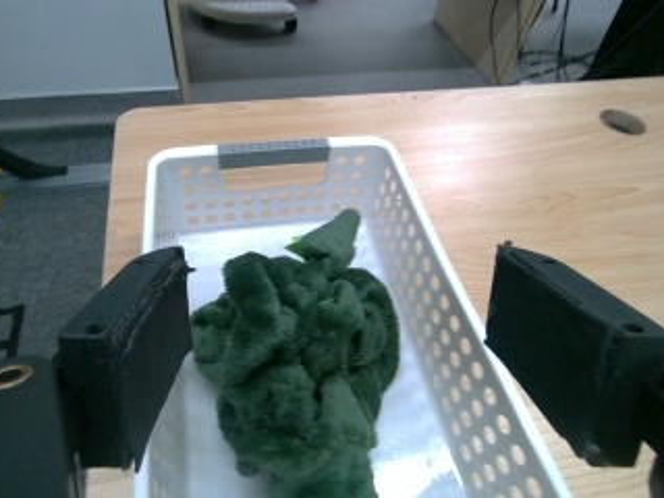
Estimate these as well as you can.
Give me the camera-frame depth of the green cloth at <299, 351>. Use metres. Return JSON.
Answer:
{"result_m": 0.211}
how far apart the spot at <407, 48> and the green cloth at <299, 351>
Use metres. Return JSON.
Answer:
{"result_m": 1.795}
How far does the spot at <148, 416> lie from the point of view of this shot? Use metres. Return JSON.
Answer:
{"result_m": 0.074}
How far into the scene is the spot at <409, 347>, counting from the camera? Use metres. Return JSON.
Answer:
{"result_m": 0.307}
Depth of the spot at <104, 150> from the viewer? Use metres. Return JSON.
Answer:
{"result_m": 1.245}
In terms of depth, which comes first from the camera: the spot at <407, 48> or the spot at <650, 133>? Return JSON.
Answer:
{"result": "spot at <650, 133>"}
